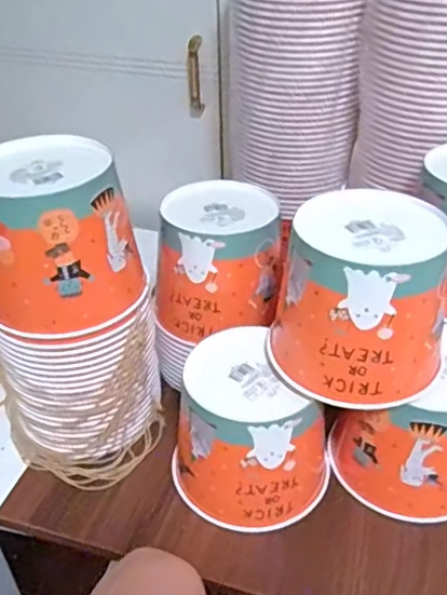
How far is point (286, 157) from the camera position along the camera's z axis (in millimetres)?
772

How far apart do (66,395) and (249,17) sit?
46.4 centimetres

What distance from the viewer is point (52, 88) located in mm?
1260

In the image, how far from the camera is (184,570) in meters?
0.493

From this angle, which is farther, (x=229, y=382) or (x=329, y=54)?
(x=329, y=54)

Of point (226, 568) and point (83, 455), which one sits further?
point (83, 455)

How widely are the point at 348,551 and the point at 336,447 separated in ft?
0.346

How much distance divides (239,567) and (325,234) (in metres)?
0.309

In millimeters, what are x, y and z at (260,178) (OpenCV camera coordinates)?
(48, -153, 785)

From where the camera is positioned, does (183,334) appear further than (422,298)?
Yes

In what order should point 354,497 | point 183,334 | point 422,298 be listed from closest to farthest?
point 422,298 → point 354,497 → point 183,334

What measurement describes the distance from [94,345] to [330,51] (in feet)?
1.414

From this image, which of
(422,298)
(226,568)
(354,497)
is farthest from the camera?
(354,497)

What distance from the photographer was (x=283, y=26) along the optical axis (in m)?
0.690

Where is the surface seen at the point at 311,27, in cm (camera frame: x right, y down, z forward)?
(9.9, -30.2, 68.9)

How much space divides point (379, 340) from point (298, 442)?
12.6cm

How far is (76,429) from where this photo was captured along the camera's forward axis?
2.038ft

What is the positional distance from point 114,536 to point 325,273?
1.068 ft

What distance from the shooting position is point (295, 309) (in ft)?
1.698

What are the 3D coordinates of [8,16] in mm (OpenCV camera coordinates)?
(-404, -526, 1149)

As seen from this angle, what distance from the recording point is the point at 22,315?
54.9 centimetres

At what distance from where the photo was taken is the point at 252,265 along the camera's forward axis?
63.9cm

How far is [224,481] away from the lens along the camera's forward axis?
0.550 metres
